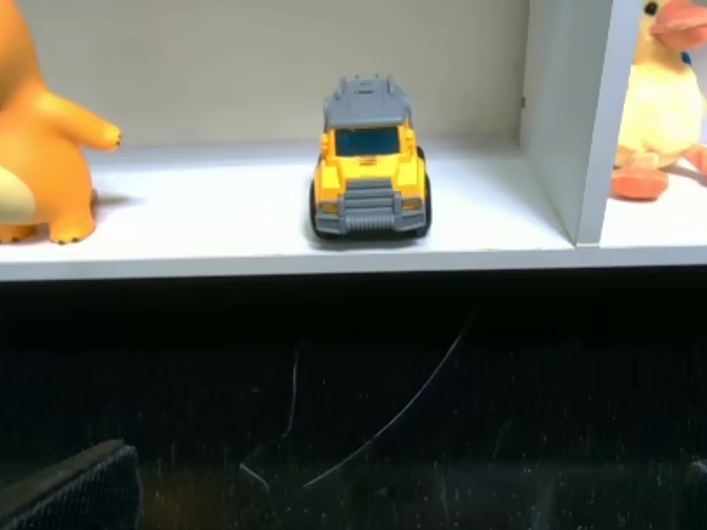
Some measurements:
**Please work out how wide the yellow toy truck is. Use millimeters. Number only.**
52

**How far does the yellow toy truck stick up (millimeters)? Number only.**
70

